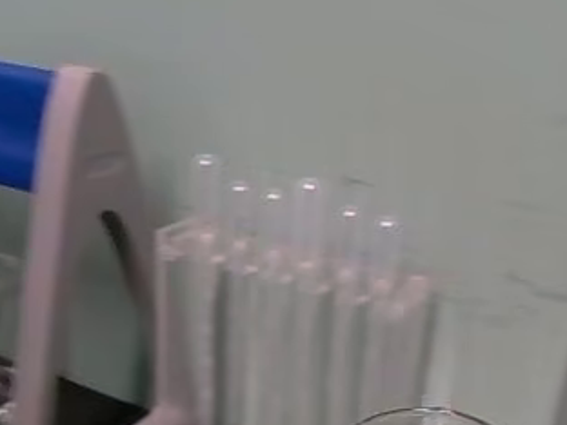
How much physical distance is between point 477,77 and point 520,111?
0.098 feet

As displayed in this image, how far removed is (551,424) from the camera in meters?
0.401

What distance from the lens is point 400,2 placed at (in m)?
0.394

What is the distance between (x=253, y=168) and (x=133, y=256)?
95mm

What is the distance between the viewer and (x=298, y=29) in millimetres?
431

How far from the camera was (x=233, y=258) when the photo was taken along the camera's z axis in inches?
16.51

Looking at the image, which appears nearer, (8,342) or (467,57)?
(467,57)

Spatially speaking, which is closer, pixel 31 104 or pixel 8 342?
pixel 31 104

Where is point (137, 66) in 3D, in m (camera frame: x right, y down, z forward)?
(-0.095, -0.096, 0.503)

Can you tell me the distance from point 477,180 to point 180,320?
0.201 metres

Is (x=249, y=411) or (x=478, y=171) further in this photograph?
(x=249, y=411)

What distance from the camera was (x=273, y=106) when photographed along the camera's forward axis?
45.3cm

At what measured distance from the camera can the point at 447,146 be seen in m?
0.397

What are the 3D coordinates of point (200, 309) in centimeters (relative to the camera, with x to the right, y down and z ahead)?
(-5.1, 6.1, 45.7)

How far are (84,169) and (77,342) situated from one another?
0.793 feet

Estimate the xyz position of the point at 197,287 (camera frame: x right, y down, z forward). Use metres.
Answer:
(-0.052, 0.047, 0.451)

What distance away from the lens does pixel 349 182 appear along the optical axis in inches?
17.22

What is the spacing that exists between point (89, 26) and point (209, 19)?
0.100 meters

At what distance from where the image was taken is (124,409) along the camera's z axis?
580 mm

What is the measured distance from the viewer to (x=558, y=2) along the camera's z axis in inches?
13.74

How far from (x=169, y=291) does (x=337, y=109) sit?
14.8 cm
